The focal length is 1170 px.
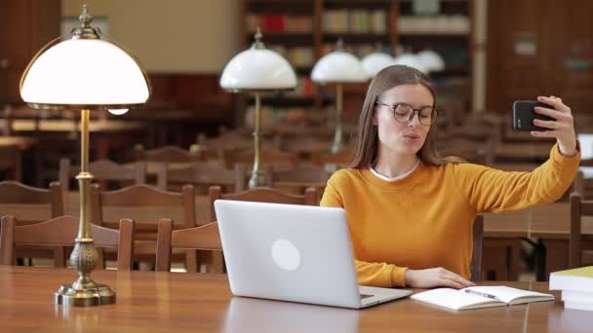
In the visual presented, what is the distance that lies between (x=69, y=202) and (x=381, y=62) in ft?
14.2

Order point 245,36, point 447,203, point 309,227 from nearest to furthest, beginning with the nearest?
point 309,227
point 447,203
point 245,36

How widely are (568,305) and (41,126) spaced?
857 centimetres

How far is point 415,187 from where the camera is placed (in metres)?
2.87

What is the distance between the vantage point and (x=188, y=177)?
5.36m

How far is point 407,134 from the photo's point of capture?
9.16 feet

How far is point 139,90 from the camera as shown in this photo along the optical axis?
2.54 meters

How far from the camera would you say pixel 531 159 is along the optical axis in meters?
8.41

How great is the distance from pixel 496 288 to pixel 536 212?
1.83m

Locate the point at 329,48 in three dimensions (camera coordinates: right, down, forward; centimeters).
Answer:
(40, -145, 1434)

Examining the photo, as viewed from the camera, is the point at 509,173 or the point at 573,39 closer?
the point at 509,173

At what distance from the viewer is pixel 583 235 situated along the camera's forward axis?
3805 millimetres

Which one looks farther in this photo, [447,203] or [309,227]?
[447,203]

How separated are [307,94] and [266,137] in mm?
4460

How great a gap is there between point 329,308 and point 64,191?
2898 mm

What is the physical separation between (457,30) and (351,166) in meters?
11.5

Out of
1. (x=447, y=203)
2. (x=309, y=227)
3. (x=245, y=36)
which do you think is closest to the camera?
(x=309, y=227)

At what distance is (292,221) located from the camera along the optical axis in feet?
7.95

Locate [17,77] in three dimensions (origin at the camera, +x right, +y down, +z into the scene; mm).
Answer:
(-3023, -965, 12672)

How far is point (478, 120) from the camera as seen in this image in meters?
11.0

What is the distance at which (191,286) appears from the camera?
2758 mm

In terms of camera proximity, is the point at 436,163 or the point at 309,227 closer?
the point at 309,227

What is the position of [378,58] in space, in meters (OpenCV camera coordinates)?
(0.62, -0.81, 8.85)
